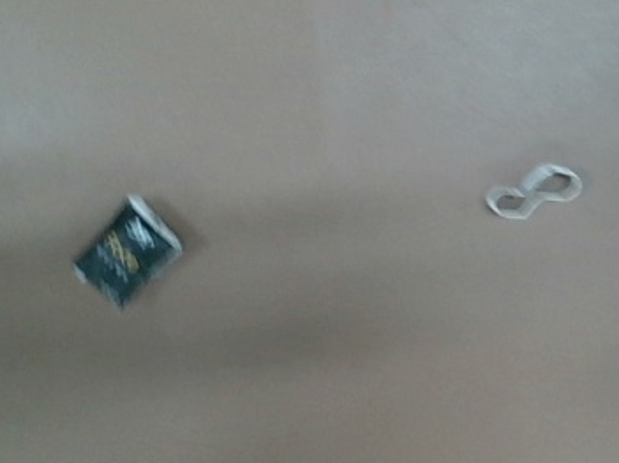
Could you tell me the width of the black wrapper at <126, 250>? Around 5.2 cm across.
